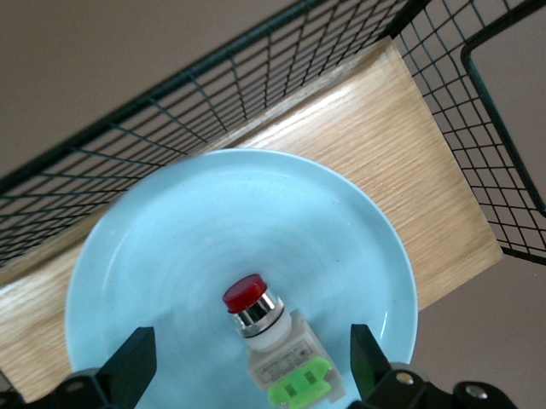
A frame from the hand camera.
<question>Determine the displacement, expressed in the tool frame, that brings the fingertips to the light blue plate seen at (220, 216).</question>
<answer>2.0 cm to the left / 5.5 cm up / 2.5 cm forward</answer>
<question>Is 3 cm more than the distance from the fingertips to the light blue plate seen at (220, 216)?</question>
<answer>No</answer>
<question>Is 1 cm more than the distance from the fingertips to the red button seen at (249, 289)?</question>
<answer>No</answer>
